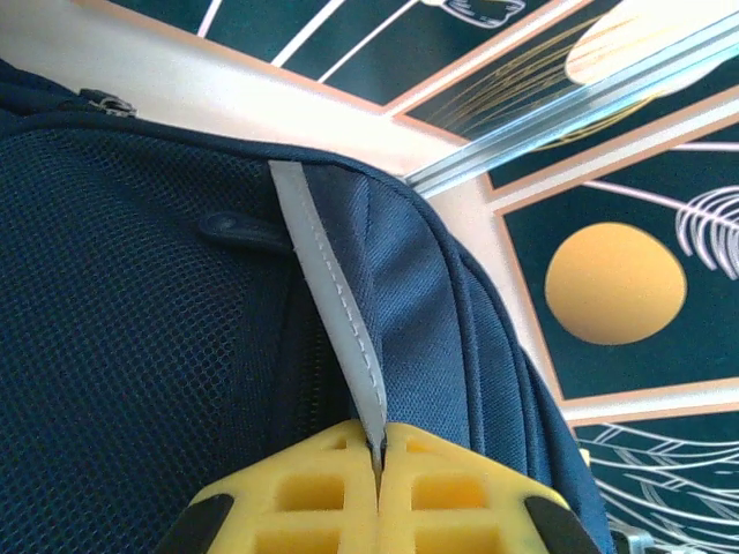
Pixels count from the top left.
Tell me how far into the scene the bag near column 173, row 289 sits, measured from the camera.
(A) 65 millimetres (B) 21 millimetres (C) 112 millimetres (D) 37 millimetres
C
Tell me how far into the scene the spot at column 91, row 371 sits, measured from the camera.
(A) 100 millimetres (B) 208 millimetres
A
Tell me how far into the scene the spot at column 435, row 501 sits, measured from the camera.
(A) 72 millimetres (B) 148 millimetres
A
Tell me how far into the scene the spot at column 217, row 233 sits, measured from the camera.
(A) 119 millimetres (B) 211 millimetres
A
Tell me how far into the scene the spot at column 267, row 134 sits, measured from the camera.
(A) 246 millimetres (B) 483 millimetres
B
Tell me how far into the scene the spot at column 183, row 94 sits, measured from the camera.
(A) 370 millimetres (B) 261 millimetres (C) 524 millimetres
A
